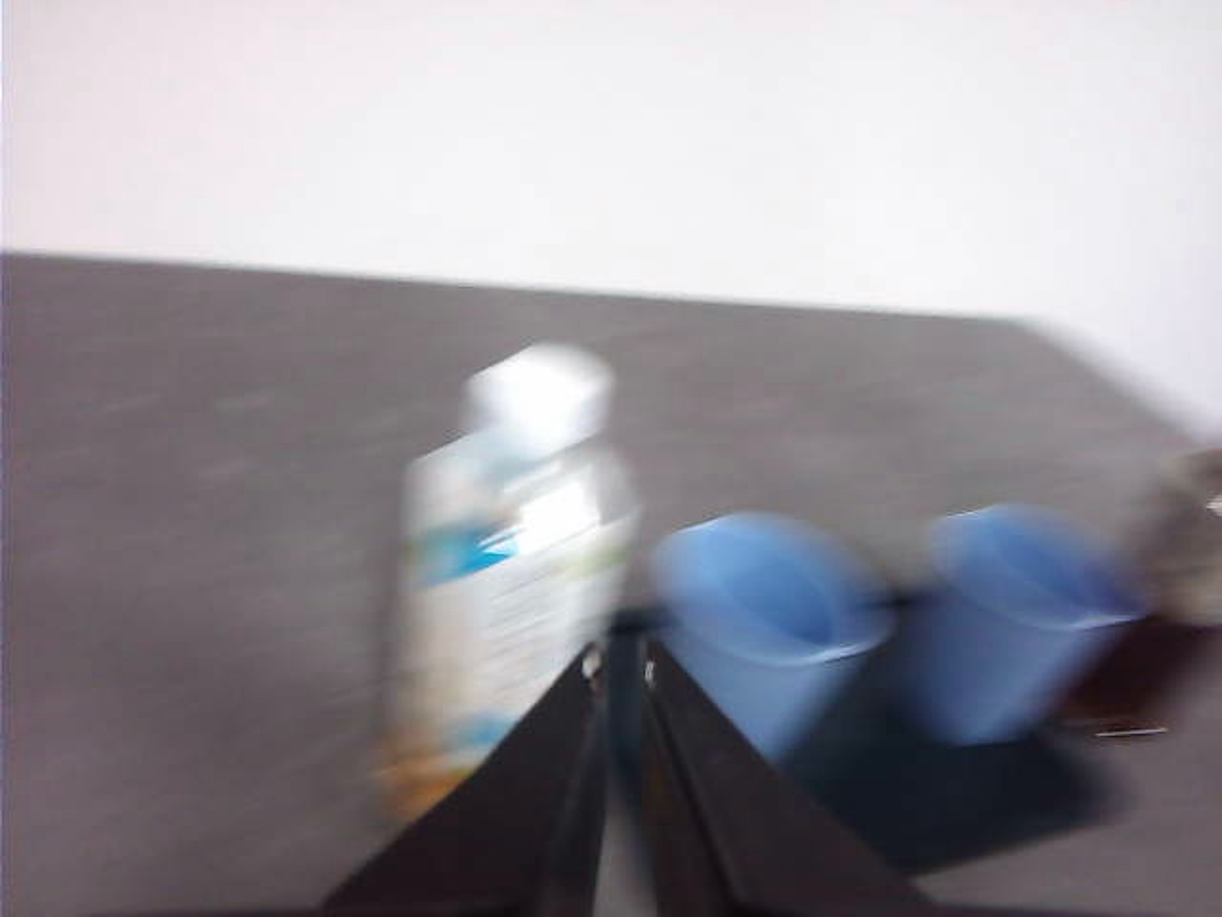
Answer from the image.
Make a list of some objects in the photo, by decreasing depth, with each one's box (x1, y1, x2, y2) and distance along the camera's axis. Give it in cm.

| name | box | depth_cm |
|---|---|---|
| brown object | [1064, 451, 1222, 737] | 46.2 |
| black tray | [609, 611, 1117, 873] | 42.1 |
| blue plastic cup | [655, 514, 892, 760] | 40.8 |
| blue plastic cup | [895, 504, 1144, 745] | 40.6 |
| white plastic bottle | [386, 344, 638, 818] | 25.3 |

